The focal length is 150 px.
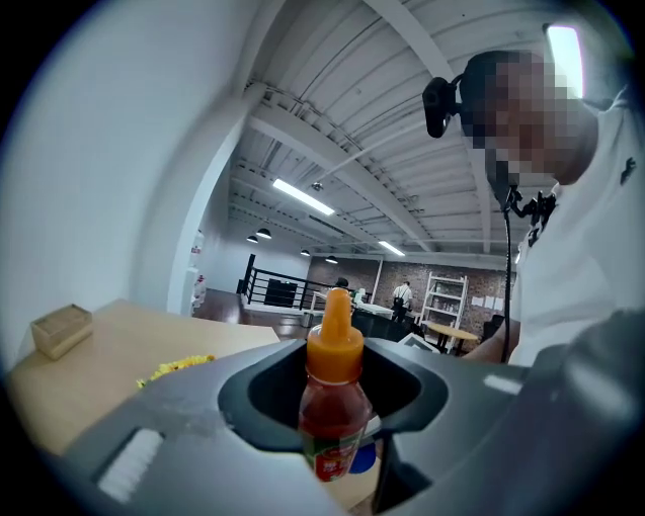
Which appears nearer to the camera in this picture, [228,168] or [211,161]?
[211,161]

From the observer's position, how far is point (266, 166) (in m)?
2.675

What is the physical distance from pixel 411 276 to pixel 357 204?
2.937m

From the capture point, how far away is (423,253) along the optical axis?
405.7 cm

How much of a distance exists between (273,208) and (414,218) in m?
4.001

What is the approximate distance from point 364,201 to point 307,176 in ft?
4.217

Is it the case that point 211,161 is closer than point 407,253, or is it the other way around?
point 211,161

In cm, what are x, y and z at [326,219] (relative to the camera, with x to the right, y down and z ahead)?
(11.0, -107.7, 414.9)

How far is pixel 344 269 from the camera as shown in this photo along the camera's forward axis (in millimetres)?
5664

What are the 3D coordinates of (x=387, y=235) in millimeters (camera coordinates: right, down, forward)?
(2030, -722, 4555)

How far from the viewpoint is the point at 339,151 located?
1.863 meters

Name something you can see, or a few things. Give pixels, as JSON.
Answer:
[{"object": "sauce bottle", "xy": [332, 404]}]

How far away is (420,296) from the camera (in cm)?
401.4

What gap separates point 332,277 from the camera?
562.8cm

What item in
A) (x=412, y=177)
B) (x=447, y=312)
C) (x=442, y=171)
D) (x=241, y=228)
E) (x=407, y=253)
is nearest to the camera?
(x=442, y=171)

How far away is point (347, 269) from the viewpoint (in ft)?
18.559

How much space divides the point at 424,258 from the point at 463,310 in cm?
188.9

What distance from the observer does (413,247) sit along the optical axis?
4433mm
